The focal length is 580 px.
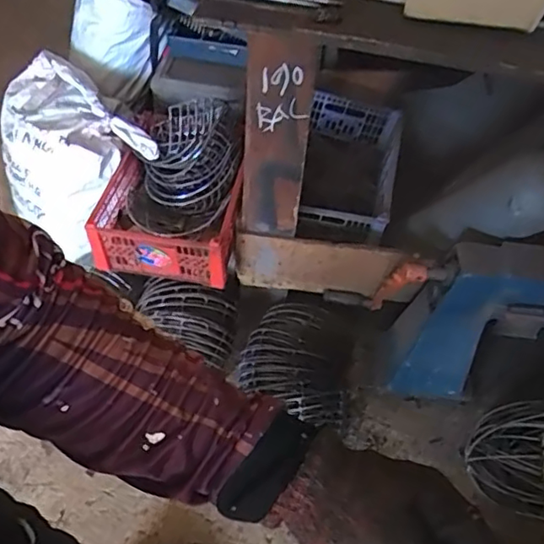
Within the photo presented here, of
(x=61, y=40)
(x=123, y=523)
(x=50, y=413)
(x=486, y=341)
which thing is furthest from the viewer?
(x=61, y=40)

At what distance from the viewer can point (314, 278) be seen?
4.543ft

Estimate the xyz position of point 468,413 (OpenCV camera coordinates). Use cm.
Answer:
(44.9, 32.4, 131.6)

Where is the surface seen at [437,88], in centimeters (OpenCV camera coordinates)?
(45.2, -50.2, 158.9)

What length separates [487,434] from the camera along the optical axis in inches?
49.10

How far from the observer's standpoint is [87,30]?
4.810ft

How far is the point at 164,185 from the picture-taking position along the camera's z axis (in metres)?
1.400

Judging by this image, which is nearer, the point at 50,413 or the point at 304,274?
the point at 50,413

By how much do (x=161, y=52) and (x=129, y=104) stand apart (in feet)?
0.519

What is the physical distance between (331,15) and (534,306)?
0.668 metres

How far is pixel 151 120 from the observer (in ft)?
4.799

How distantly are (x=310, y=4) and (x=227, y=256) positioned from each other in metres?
0.611

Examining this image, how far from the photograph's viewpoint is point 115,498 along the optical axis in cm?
119.7

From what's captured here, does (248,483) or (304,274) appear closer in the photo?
(248,483)

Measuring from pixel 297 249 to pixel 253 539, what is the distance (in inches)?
24.54

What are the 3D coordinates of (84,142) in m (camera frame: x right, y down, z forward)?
(-0.439, -0.304, 1.354)

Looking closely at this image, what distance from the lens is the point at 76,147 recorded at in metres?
1.347

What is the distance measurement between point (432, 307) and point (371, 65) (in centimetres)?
88.6

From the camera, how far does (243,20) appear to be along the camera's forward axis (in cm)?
94.5

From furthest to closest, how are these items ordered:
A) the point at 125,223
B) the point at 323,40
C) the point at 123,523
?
the point at 125,223 > the point at 123,523 > the point at 323,40

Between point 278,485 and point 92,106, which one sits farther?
point 92,106

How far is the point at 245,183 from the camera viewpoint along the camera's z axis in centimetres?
124.4

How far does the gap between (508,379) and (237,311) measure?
0.711 meters
